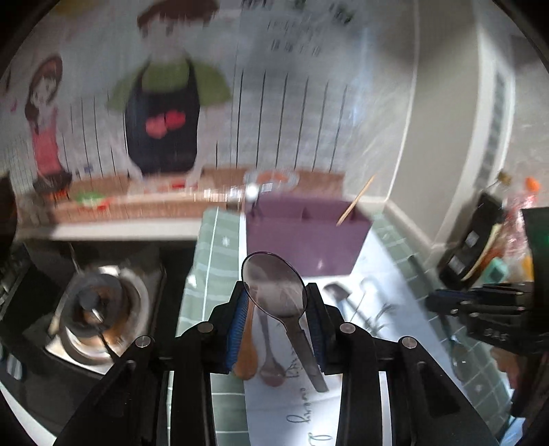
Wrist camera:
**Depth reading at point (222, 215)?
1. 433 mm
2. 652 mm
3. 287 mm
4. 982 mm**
1.

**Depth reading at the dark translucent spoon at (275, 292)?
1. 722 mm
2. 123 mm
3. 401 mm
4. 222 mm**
2.

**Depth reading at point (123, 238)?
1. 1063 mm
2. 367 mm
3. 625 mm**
2.

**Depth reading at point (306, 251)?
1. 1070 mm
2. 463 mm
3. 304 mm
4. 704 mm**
3.

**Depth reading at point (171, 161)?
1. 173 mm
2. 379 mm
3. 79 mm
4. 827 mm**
2.

